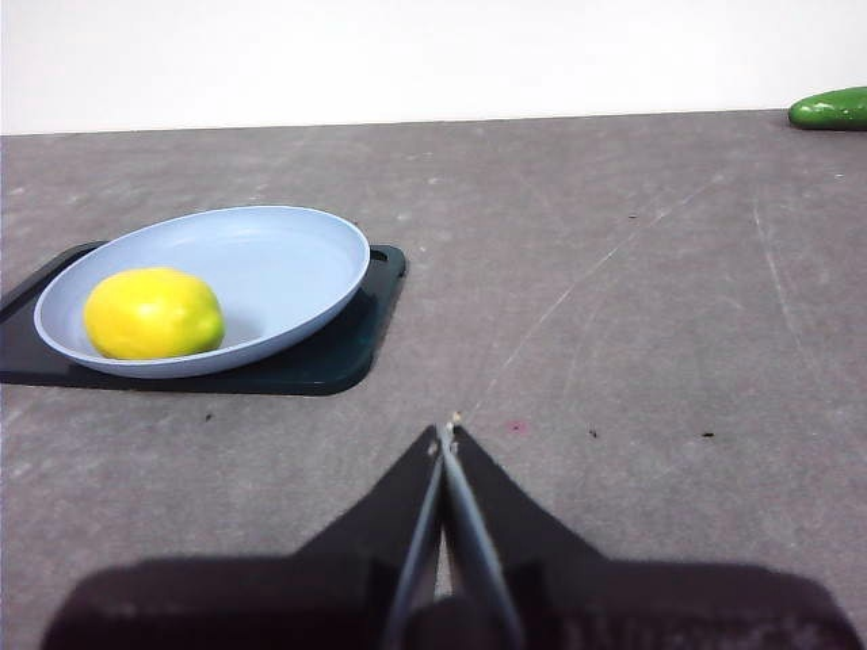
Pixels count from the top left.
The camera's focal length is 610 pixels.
- width of the lemon in scene (centimeters): 6.9
- lens-to-plate distance (centimeters): 43.1
